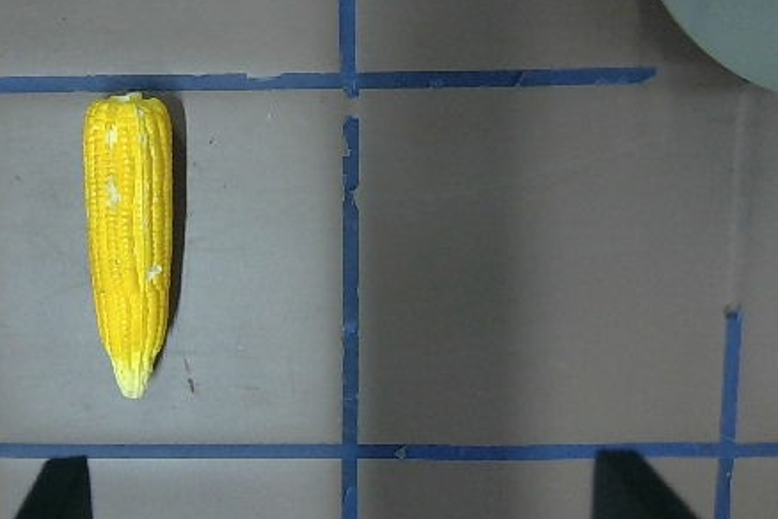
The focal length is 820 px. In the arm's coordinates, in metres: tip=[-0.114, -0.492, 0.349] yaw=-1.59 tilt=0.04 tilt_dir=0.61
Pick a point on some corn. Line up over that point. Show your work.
Corn: at (130, 125)
Spot straight below the gripper: (309, 223)
Offset right in the image ~ -0.100 m
Offset up in the image ~ 0.063 m
Image right, in the arm's axes = (cos(yaw), sin(yaw)) = (cos(-1.59), sin(-1.59)) = (-0.019, -1.000)
Image up, in the arm's axes = (-sin(yaw), cos(yaw)) = (1.000, -0.019)
Move = offset right * image right + offset up * image up = -0.100 * (-0.019, -1.000) + 0.063 * (1.000, -0.019) = (0.065, 0.099) m
New position = tip + move = (-0.114, -0.492) + (0.065, 0.099) = (-0.049, -0.393) m
Distance to move = sqrt(0.065**2 + 0.099**2) = 0.118 m
Lined up before the move (within 0.02 m)? 0.118 >= 0.02, so no
